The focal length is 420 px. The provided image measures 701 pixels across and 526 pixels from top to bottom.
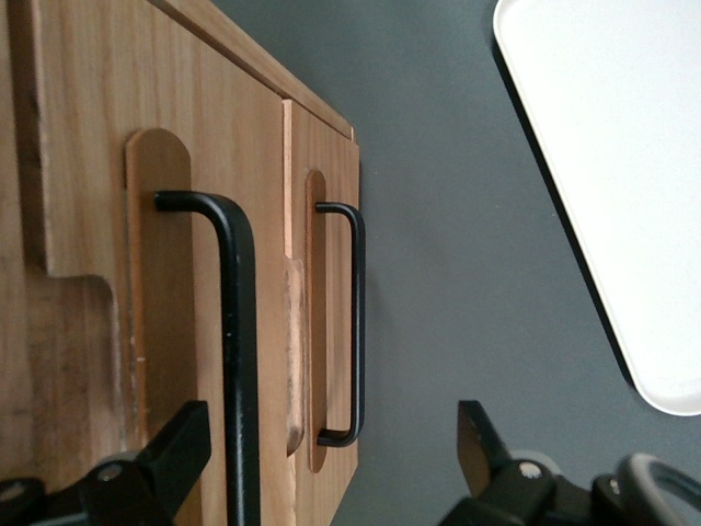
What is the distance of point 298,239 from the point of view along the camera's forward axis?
10.15 inches

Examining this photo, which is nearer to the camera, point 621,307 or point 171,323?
point 171,323

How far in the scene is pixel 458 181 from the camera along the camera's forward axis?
383mm

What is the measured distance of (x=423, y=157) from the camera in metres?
0.39

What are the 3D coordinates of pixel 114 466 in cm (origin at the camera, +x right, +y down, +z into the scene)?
(-5.6, 4.8, 9.8)

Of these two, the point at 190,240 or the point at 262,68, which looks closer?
the point at 190,240

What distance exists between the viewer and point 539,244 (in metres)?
0.37

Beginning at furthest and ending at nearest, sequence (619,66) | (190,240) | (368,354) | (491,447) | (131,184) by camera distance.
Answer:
(368,354), (619,66), (190,240), (131,184), (491,447)

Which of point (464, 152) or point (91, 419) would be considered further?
point (464, 152)

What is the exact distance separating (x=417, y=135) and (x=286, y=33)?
0.17 m

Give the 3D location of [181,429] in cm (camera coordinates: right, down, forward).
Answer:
(-5.0, 4.7, 11.9)

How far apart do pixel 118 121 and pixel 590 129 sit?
1.159 ft

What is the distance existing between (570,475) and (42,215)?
0.44 m

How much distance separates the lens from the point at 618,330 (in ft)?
1.17

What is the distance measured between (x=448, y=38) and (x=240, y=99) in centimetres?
25.5

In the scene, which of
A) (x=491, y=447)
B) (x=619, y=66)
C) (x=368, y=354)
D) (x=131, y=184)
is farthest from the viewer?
(x=368, y=354)

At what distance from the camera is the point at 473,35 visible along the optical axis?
1.200 ft

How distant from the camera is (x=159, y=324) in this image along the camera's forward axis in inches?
5.59

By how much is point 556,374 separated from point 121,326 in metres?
0.36

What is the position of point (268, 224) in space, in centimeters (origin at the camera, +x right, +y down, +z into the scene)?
(-4.7, -2.1, 22.8)

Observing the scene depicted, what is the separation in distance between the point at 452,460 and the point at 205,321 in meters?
0.33

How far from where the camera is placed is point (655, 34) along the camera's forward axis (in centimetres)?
33.0

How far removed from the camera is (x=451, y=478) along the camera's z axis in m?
0.41
